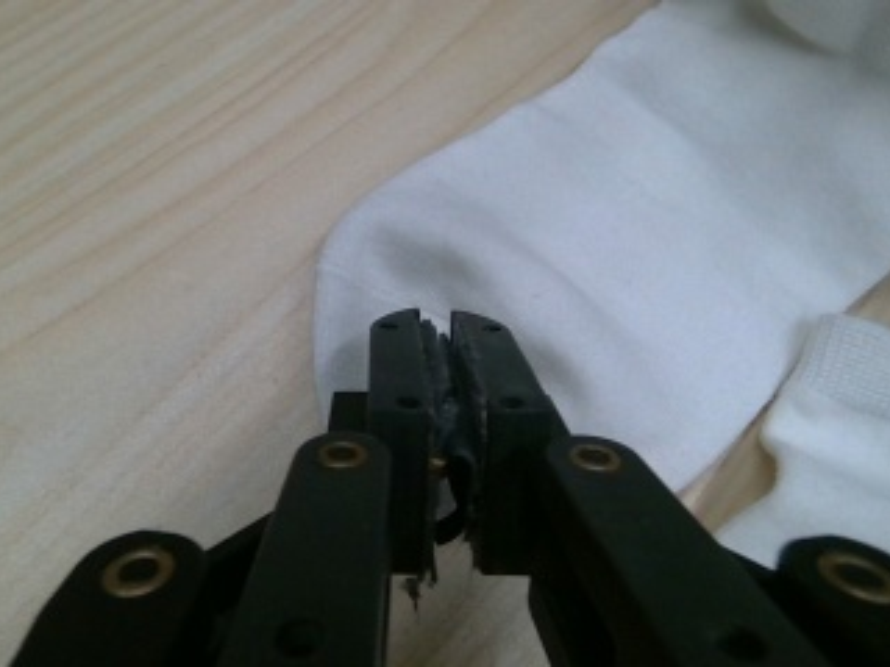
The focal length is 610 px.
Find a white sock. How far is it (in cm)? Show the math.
Pixel: (680, 207)
Edge pixels: (568, 81), (771, 390)
Size in pixels = √((771 − 568)² + (390 − 81)²) = 370 px
Actual size ≈ 8.6 cm
Depth = focal length × actual size ÷ size in pixels = 610 × 8.6 ÷ 370 = 14.2 cm
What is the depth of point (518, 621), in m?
0.101
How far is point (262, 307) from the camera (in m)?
0.122
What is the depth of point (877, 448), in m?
0.110
